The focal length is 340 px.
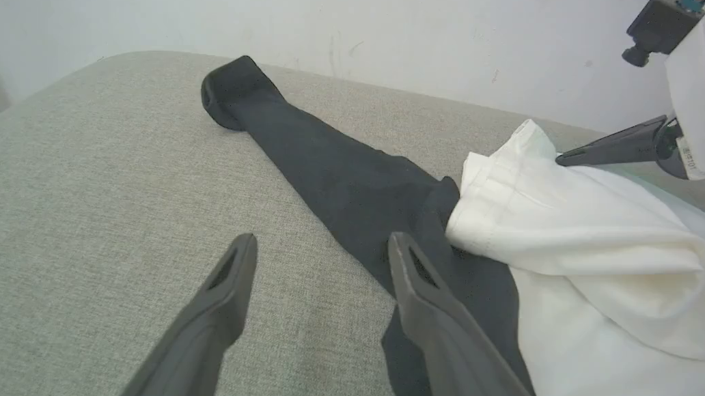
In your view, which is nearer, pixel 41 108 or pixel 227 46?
pixel 41 108

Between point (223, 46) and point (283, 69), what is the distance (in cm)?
24.1

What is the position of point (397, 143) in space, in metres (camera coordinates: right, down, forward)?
(0.037, -0.046, 0.293)

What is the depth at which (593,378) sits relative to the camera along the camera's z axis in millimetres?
166

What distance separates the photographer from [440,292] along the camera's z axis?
0.083m

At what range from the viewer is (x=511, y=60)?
1.743 ft

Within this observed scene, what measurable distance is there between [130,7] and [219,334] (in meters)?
0.691

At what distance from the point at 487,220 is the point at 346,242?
0.081m

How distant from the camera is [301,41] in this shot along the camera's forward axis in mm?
553

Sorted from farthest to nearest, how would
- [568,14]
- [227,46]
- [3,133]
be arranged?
1. [227,46]
2. [568,14]
3. [3,133]

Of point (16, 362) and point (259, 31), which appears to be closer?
point (16, 362)

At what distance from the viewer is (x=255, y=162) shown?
0.808ft

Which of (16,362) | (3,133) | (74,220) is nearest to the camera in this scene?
(16,362)

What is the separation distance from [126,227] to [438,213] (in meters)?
0.185

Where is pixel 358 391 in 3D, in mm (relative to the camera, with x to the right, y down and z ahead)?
(2, 88, 152)

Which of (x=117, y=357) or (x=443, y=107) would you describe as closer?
(x=117, y=357)

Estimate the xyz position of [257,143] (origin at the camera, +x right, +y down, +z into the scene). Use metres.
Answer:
(-0.077, -0.043, 0.265)

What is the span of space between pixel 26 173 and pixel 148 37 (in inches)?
18.59

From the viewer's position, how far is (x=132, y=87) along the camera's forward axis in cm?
32.2

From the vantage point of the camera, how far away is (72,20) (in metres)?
0.572

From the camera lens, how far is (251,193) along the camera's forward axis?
8.77 inches

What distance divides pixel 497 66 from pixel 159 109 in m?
0.491

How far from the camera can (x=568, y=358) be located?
0.564 feet
